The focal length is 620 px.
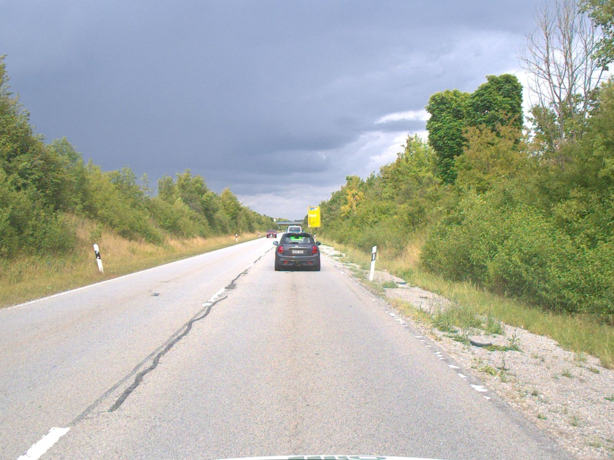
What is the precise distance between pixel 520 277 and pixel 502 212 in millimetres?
3177

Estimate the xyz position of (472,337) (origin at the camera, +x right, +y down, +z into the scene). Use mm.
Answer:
(2428, 1503, 9129)

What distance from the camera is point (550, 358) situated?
26.1 ft

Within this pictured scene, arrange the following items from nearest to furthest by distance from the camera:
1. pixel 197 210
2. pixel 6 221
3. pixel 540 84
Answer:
pixel 540 84
pixel 6 221
pixel 197 210

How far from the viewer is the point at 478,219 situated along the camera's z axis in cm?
1838

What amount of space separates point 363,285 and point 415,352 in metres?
9.74

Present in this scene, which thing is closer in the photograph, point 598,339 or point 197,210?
point 598,339

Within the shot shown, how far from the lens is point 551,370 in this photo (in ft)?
23.2

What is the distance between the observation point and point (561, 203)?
47.6ft

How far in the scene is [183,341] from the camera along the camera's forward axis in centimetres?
843

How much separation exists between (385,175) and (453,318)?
4346 cm

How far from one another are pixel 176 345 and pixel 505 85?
89.7 ft

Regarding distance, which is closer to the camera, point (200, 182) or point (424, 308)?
point (424, 308)

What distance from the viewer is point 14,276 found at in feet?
63.4

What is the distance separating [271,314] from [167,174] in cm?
5498

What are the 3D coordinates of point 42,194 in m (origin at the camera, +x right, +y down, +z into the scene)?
(-11.10, -1.44, 25.97)

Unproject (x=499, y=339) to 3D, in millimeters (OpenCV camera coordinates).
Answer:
(2838, 1549, 9166)

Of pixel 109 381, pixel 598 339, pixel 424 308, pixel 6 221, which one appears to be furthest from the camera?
pixel 6 221

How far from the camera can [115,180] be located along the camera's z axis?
1889 inches

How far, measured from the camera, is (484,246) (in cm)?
1653

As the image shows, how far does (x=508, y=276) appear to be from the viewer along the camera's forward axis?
587 inches

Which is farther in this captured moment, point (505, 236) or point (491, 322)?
point (505, 236)

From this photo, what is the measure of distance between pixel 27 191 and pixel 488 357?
2243cm
